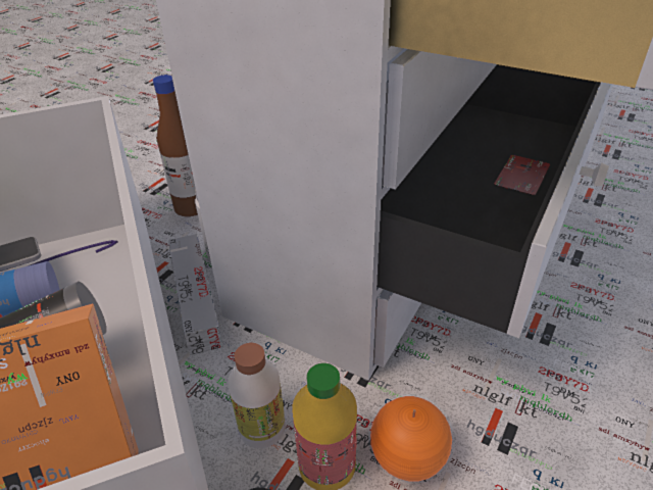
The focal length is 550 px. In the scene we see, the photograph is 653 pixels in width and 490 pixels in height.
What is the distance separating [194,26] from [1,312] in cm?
48.4

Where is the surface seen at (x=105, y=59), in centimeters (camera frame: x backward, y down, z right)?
(-149.5, -50.1, -59.8)

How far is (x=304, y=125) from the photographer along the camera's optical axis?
492 millimetres

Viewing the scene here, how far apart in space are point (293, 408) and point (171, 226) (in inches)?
19.46

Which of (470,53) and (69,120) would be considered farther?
(69,120)

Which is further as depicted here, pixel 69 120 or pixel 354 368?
pixel 69 120

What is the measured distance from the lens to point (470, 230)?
662mm

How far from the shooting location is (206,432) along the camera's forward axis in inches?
24.54

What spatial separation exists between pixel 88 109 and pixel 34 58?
0.914m

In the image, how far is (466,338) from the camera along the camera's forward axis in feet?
2.360

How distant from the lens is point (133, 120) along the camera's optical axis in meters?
1.214

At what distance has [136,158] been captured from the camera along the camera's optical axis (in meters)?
1.090

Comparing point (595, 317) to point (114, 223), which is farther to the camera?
point (114, 223)

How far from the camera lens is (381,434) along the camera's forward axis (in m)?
0.548

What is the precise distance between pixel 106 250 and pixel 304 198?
1.513ft

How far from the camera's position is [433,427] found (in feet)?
1.774

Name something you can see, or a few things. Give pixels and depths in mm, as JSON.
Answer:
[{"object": "bottle", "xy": [256, 397], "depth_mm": 550}, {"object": "box", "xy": [194, 295], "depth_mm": 733}, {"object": "card", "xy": [522, 175], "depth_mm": 749}]

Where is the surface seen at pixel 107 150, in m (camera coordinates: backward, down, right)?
(-0.835, -0.143, -0.331)
